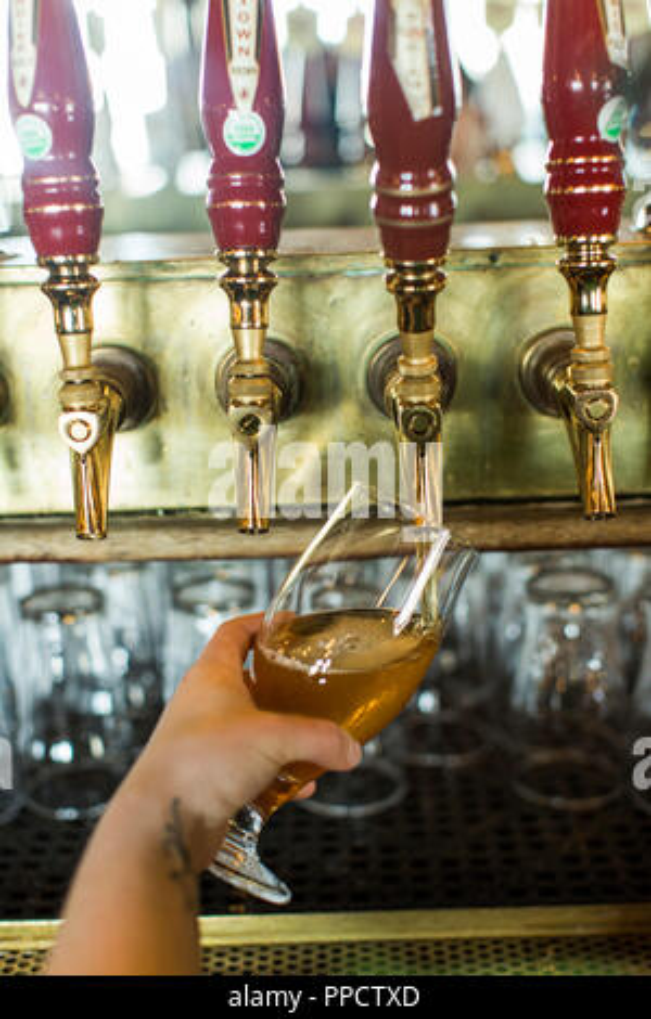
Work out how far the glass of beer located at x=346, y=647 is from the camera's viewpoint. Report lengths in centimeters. Approximately 72.7 centimeters.
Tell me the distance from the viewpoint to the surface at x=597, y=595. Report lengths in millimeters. Approximately 1099 millimeters.
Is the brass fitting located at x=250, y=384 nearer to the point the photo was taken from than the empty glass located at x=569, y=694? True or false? True.
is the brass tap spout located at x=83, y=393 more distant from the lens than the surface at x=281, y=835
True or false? False.
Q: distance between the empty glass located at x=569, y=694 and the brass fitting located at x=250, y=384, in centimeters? The distance is about 46.8 centimeters.
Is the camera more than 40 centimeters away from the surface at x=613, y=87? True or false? True.
